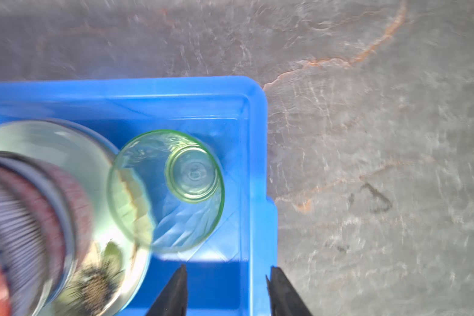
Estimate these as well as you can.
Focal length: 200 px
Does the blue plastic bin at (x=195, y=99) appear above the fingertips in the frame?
yes
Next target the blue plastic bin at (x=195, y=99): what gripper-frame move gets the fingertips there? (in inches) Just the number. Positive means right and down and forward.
(-0.8, -2.4, 3.4)
